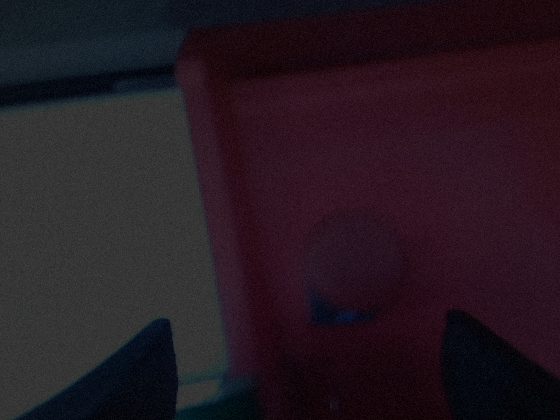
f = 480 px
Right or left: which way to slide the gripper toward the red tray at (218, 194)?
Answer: left
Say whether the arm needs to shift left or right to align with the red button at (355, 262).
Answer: right
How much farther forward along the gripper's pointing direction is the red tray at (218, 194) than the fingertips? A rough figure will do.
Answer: 11 cm
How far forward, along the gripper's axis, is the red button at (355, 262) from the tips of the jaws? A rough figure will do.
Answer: 5 cm
